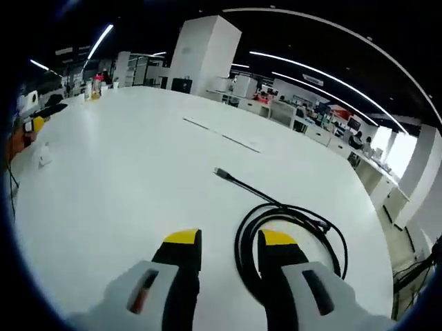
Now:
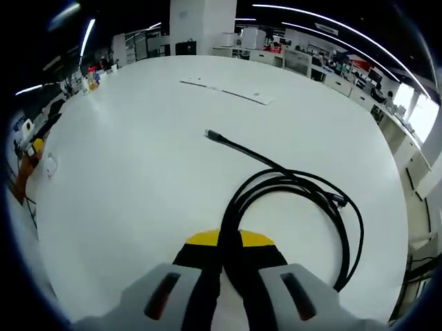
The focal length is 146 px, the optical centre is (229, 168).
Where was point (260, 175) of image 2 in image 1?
[261, 207]
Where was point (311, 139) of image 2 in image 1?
[298, 183]
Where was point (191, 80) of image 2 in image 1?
[194, 120]
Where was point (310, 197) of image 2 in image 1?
[302, 225]
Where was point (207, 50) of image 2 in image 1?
[200, 92]
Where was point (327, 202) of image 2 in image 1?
[314, 228]
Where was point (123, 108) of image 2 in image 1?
[128, 129]
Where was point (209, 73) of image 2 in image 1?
[208, 116]
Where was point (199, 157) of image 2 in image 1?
[211, 189]
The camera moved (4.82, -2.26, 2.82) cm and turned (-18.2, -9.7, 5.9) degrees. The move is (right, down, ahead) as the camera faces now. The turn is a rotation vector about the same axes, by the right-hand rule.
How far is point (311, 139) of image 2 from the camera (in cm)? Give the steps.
In image 1: (298, 183)
Lens distortion: too large to triangulate
Depth: about 23.0 cm
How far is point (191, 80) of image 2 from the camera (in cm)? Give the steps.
In image 1: (194, 120)
Lens distortion: too large to triangulate
Depth: about 40.3 cm
